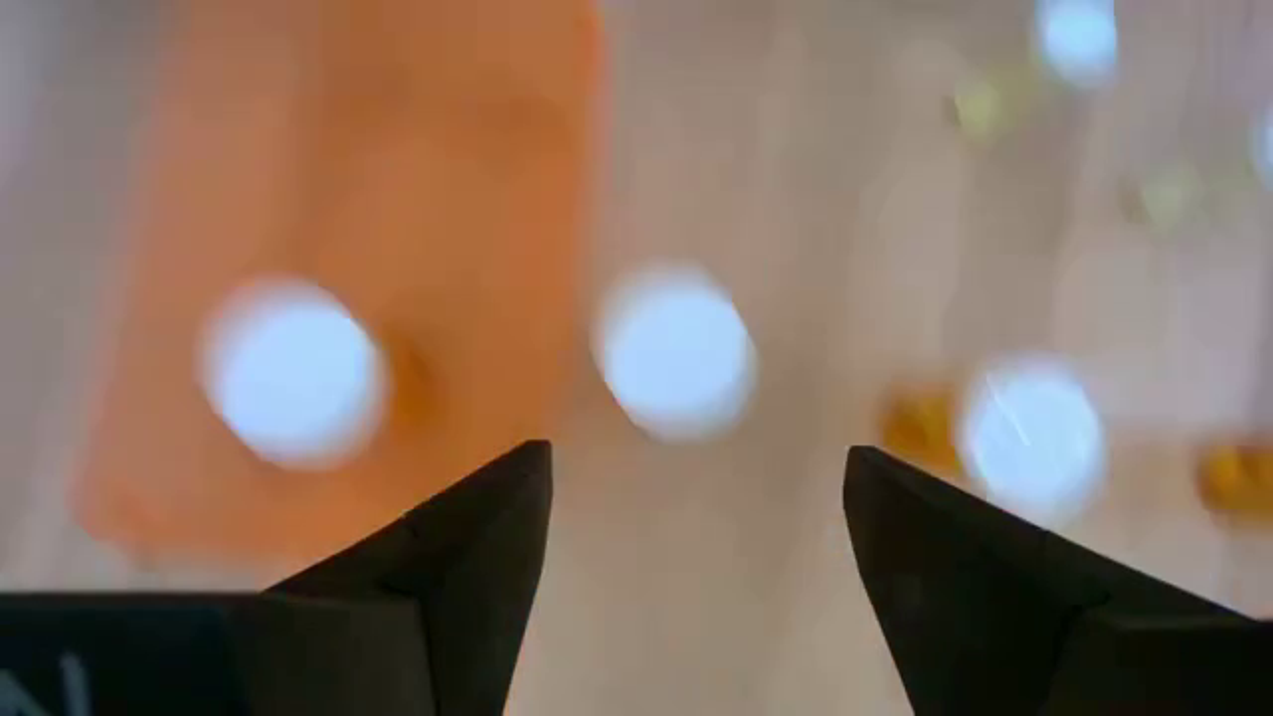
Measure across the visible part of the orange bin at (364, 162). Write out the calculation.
True size ≈ 16.8 cm
Opposite edges: (130, 256), (574, 297)
Apparent size = sqrt((574 - 130)^2 + (297 - 256)^2) = 446 px
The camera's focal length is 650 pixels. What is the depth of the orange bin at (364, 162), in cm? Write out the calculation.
Distance = focal length * true size / apparent size = 650 * 16.8 / 446 = 24.5 cm
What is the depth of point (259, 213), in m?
0.245
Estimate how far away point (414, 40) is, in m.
0.256
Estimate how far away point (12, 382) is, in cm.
23.4
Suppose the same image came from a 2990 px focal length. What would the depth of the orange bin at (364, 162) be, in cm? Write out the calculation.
Distance = focal length * true size / apparent size = 2990 * 16.8 / 446 = 112.6 cm
